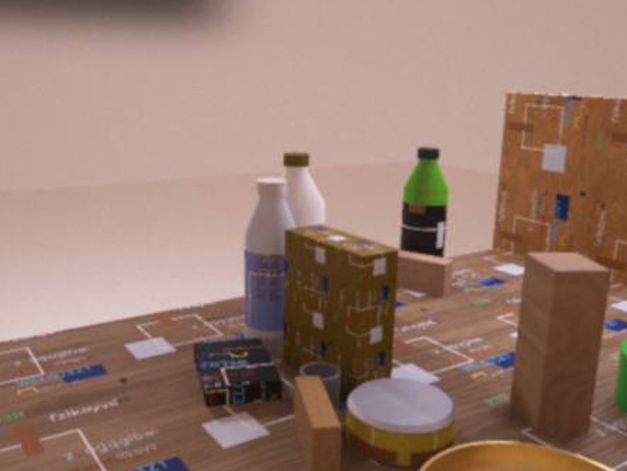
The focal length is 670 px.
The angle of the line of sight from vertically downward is 76 degrees.
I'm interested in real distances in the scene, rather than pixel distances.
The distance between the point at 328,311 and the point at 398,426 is 13.8 cm.
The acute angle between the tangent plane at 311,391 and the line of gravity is 90 degrees.
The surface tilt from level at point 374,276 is 90 degrees.
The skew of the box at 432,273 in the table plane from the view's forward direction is 58 degrees.
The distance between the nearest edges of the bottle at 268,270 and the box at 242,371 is 1.0 cm.
